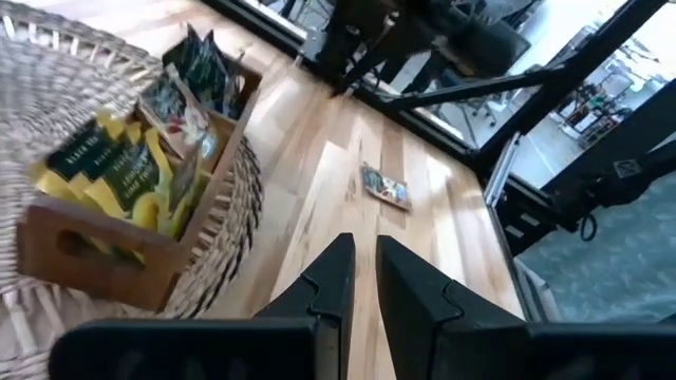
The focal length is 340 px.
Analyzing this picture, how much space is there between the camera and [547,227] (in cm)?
74.2

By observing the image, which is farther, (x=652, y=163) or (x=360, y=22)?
(x=652, y=163)

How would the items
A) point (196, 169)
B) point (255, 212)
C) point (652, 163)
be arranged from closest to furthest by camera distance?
point (196, 169) < point (255, 212) < point (652, 163)

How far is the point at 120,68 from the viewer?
35.2 cm

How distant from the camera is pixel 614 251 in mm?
2019

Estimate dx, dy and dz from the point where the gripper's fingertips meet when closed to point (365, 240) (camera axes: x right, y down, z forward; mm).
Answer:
(18, 32, 262)

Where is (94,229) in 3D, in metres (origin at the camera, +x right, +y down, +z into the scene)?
(-0.122, 0.018, 0.168)

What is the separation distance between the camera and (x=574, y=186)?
0.735 meters

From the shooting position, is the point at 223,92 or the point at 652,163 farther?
the point at 652,163

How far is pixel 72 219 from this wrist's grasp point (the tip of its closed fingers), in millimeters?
149

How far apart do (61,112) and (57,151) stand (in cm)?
13.6

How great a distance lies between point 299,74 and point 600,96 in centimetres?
570.2

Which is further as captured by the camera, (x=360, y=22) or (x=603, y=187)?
(x=603, y=187)

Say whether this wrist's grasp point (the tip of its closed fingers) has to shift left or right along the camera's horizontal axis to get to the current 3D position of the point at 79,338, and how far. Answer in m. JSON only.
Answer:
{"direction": "left", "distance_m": 0.036}

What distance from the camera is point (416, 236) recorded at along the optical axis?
429mm

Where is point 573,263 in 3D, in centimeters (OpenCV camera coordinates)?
(153.9, 46.5, 224.1)

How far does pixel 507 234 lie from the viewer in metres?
0.764

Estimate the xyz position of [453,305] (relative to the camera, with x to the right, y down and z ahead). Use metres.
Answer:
(0.021, 0.021, 0.063)

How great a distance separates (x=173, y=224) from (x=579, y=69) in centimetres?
65.0

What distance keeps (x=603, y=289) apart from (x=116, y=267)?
100.51 inches

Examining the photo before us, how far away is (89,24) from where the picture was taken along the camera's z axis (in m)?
0.378

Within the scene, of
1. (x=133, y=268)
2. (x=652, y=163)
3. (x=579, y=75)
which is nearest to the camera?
(x=133, y=268)

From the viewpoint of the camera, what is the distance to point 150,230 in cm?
18.2

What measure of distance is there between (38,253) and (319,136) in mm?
347

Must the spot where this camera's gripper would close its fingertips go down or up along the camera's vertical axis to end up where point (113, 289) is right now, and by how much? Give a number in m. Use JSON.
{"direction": "down", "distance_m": 0.036}

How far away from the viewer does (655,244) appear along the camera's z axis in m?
1.827

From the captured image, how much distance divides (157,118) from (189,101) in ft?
0.147
